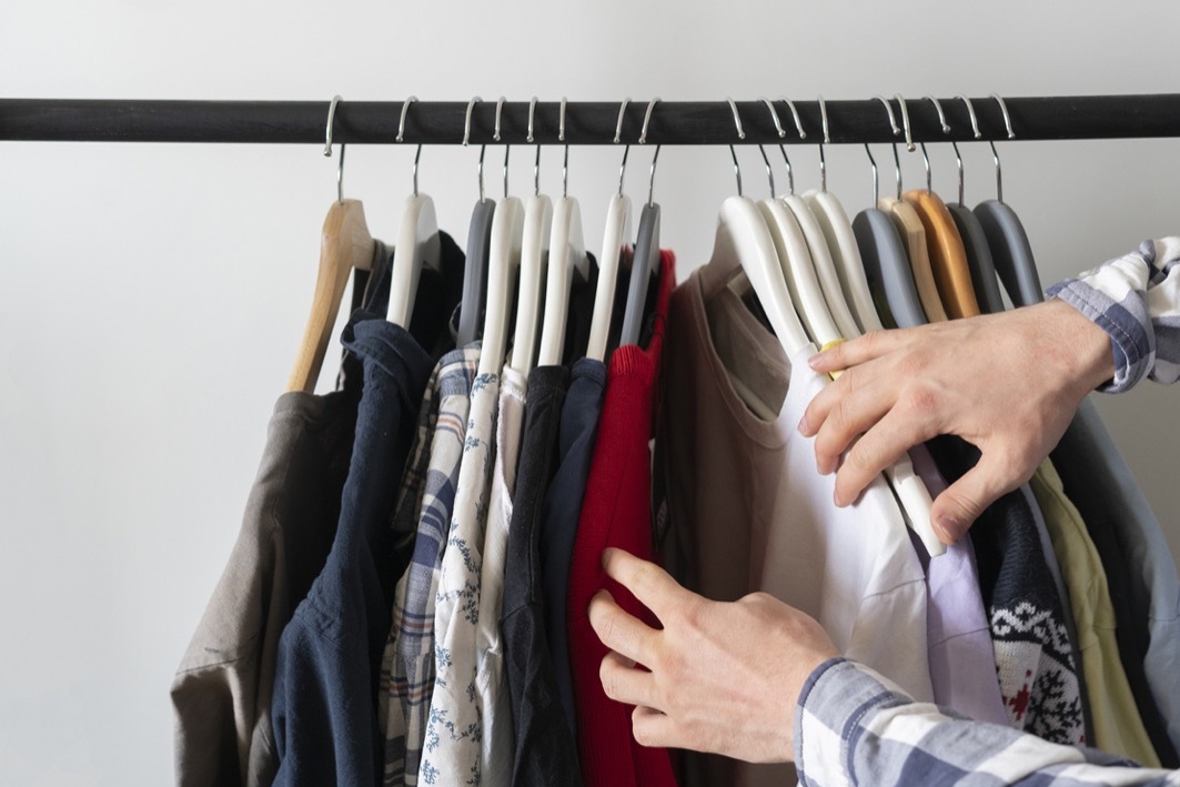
Prompt: Depth reading at the gray plastic hanger near column 474, row 249? In centimetres, please. Digits only.
Response: 91.2

